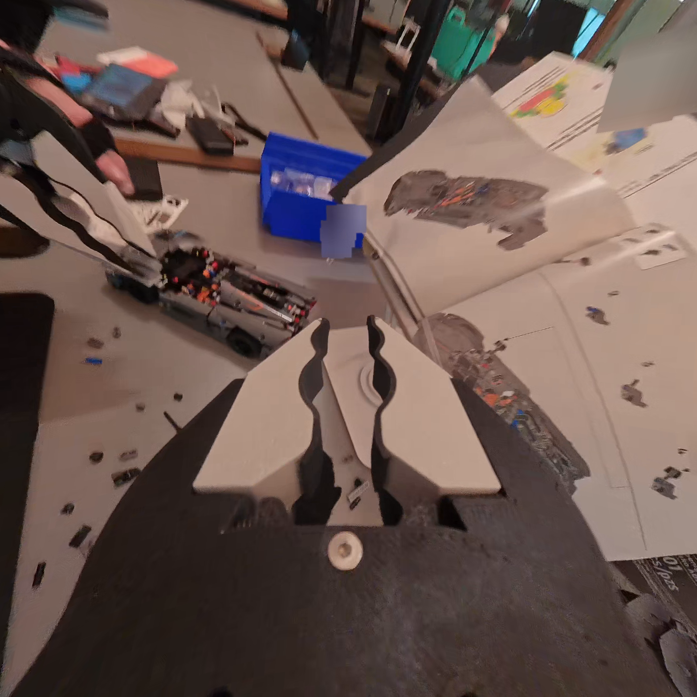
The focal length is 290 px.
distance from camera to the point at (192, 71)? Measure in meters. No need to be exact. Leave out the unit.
0.81
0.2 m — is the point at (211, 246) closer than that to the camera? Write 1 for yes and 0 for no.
0
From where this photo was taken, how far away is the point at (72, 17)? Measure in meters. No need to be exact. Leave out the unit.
0.77
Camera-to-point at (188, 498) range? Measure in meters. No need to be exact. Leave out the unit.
0.06
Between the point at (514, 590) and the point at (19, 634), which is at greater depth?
point at (19, 634)
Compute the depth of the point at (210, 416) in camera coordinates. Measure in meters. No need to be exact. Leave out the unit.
0.08
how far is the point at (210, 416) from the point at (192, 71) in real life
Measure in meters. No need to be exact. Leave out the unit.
1.14
